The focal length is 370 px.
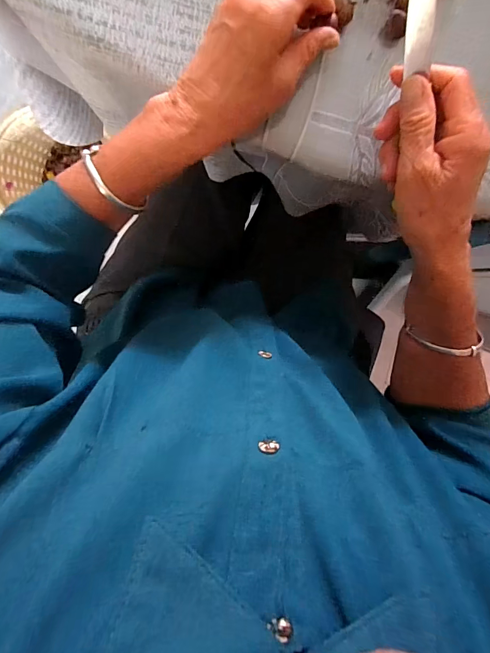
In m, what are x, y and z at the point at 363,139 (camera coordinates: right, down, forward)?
(0.100, -0.159, 0.290)

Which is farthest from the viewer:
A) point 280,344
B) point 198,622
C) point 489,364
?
point 489,364

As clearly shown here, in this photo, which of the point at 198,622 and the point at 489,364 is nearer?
the point at 198,622

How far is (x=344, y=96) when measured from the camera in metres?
0.282

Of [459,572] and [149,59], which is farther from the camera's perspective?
[149,59]

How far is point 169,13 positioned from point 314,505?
36.3 cm

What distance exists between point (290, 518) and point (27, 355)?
0.659ft

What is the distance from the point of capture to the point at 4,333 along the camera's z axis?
0.860ft

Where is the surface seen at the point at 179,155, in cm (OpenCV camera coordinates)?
(-4.6, -12.4, 25.3)

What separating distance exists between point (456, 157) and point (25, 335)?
0.321 metres

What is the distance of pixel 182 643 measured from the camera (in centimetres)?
15.5

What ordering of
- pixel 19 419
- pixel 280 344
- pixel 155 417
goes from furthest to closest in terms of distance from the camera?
pixel 280 344 > pixel 155 417 > pixel 19 419

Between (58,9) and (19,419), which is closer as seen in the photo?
(19,419)

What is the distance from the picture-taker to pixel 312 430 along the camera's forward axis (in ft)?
0.877

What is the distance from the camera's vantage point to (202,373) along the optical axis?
0.957 feet

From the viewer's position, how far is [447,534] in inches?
9.87

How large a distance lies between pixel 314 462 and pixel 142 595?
11.7 centimetres

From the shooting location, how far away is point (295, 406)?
28.3 cm

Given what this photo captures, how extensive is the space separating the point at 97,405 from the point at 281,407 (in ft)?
0.416

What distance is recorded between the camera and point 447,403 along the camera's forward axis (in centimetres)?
34.3

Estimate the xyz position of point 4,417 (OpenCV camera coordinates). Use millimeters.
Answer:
(-133, 48, 221)

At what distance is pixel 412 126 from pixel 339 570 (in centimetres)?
26.4

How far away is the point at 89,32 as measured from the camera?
0.873ft
